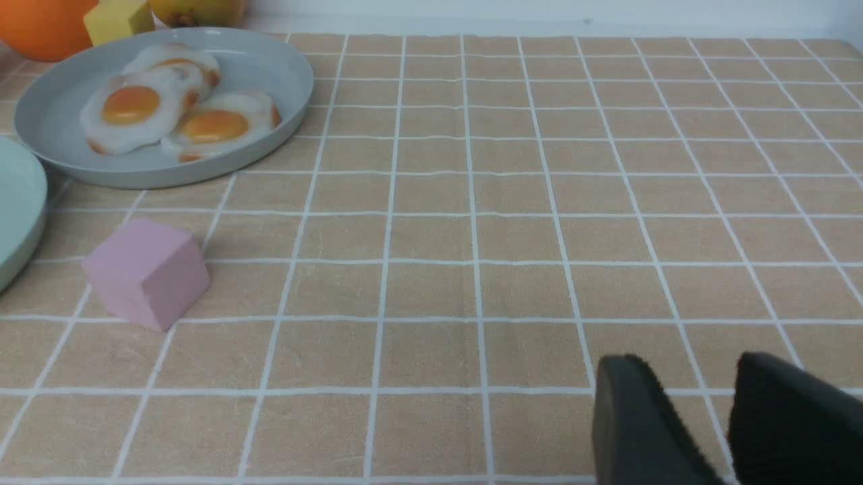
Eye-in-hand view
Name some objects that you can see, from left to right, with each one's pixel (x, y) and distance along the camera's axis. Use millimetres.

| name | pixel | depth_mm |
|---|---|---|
| light green plate | [23, 182] | 348 |
| gray plate | [46, 118] | 399 |
| fried egg | [131, 112] | 396 |
| pink cube | [148, 273] | 265 |
| fried egg | [152, 56] | 454 |
| fried egg | [221, 124] | 395 |

